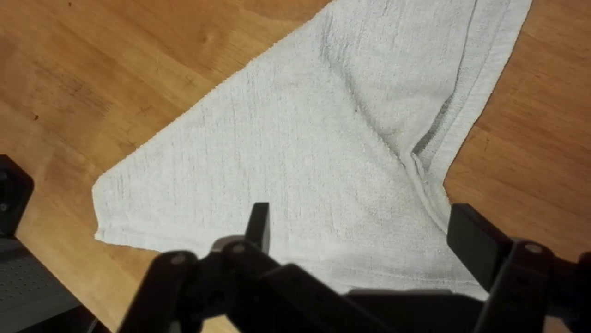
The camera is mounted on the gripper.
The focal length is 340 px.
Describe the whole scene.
A white cloth lies partly folded and creased on a brown wooden surface. Black gripper fingers reach in from the bottom of the view, overlapping the cloth's lower part. A dark object pokes in at the left edge, and a grey area shows beyond the wood in the lower left corner.
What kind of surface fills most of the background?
A brown wooden tabletop
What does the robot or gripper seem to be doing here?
Handling or folding a cloth
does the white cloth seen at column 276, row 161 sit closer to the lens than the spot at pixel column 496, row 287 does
No
